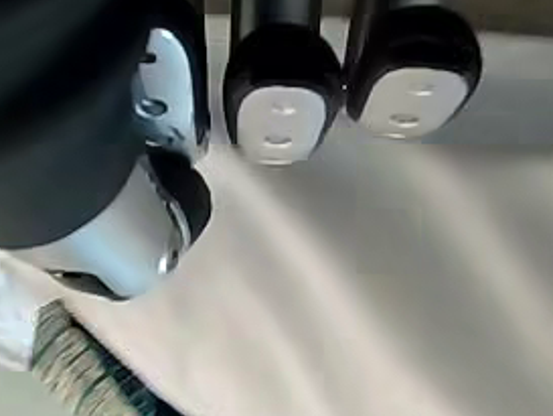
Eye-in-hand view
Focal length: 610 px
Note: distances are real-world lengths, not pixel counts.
Operator: How far does the spot at 9,167 sit from the spot at 197,116?
Robot: 1.7 inches
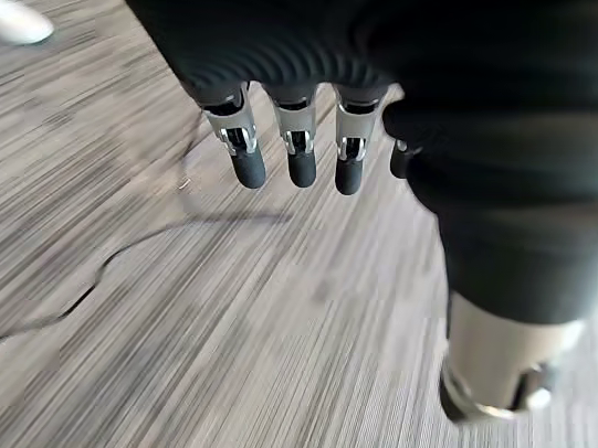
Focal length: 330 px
Operator: How far does the spot at 381,353 sit from the spot at 438,190?
Robot: 25.0 inches
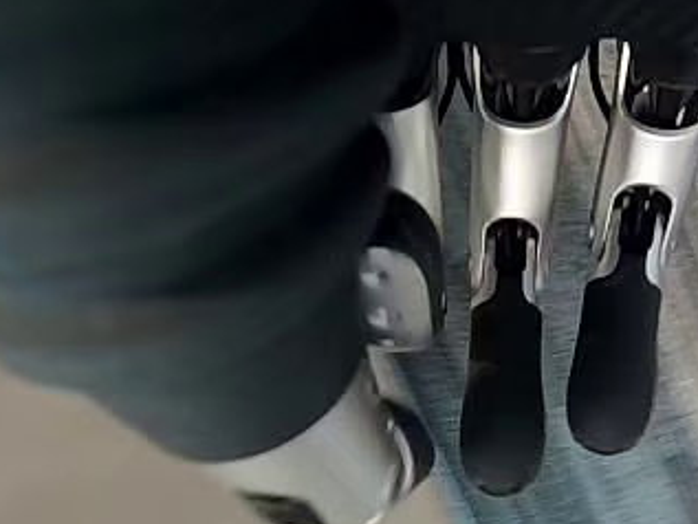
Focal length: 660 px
Operator: How far does the spot at 254,282 sit from the spot at 373,476?
Robot: 1.6 inches
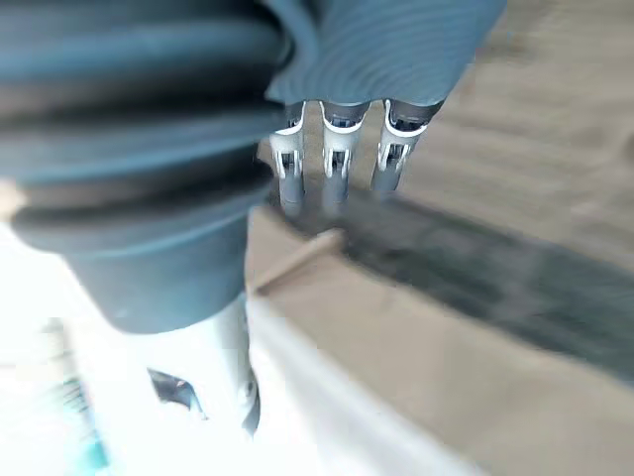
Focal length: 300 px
Operator: How far does the spot at 560,33 sit from the spot at 620,195?
Robot: 10.4 inches
